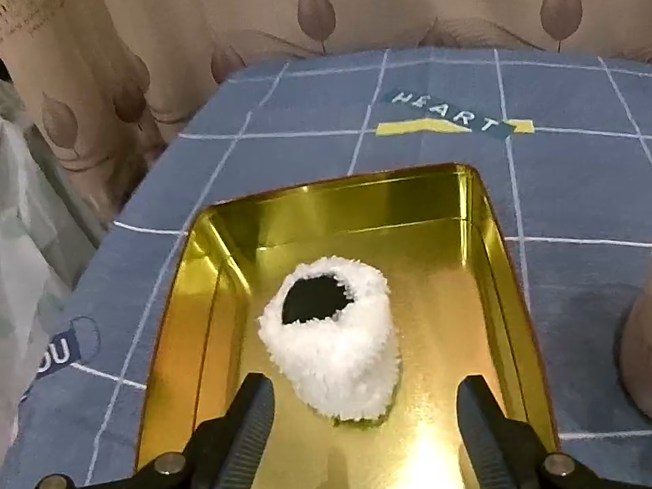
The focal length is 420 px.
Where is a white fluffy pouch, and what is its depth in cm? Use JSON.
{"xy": [334, 344], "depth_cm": 18.0}
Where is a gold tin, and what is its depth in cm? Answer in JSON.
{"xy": [515, 291], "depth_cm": 17.4}
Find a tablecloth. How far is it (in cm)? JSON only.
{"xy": [576, 180], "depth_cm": 27.5}
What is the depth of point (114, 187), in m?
0.574
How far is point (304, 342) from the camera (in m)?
0.182
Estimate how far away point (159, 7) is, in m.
0.397
